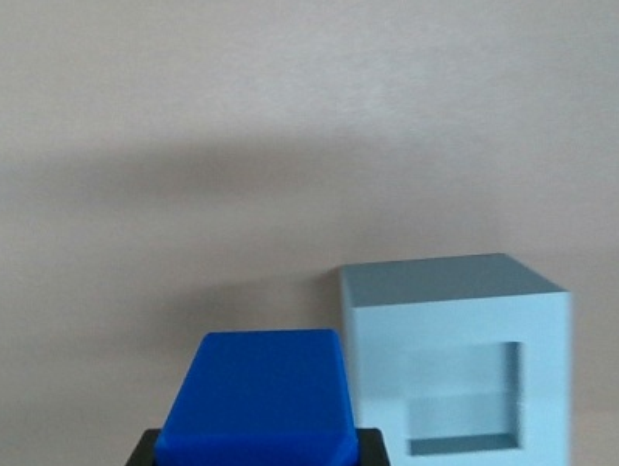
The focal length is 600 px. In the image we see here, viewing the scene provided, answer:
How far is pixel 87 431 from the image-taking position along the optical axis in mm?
339

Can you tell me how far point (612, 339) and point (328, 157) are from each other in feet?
0.618

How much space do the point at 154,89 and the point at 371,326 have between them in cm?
16.7

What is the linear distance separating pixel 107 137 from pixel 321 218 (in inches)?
4.74

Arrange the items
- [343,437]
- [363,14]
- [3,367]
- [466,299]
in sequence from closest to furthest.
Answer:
1. [343,437]
2. [466,299]
3. [363,14]
4. [3,367]

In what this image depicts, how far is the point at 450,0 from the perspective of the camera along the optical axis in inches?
11.98

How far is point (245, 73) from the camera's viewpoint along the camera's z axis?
0.309m

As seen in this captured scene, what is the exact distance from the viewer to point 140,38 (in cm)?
30.5

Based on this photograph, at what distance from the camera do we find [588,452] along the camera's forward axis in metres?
0.344

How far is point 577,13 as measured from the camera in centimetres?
30.6

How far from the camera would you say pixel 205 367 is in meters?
0.174

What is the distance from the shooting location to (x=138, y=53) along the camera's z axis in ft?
1.005

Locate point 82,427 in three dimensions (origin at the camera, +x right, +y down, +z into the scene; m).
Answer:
(-0.129, 0.111, 0.338)

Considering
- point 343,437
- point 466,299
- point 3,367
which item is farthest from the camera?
point 3,367

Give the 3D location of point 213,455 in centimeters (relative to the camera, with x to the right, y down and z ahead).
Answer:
(-2.1, 5.0, 13.3)

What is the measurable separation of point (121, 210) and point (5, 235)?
0.065 metres

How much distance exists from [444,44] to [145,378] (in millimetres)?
242

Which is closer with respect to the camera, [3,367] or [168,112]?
[168,112]

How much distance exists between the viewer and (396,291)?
10.64 inches

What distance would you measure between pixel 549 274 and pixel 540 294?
0.087 metres

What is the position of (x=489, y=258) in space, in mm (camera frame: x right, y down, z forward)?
(95, 14, 318)

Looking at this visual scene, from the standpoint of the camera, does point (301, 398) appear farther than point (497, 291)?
No

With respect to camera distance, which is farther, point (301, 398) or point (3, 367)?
point (3, 367)
